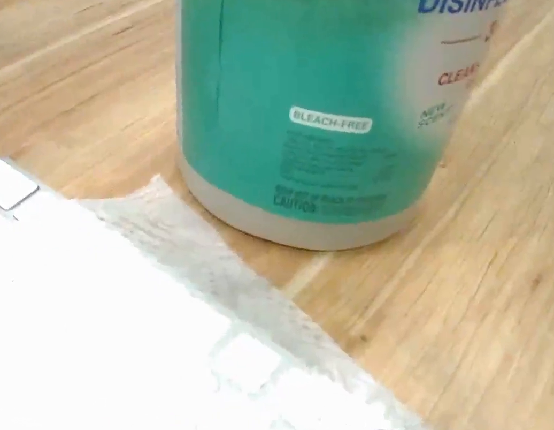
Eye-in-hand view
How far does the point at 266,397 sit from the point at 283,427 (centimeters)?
1.0 centimeters
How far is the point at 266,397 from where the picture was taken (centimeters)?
14.5 centimeters
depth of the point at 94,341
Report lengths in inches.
5.9 inches
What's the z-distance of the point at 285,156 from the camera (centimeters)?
16.8 centimeters
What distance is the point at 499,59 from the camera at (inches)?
13.4 inches
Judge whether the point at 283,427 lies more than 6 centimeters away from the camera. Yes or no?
yes
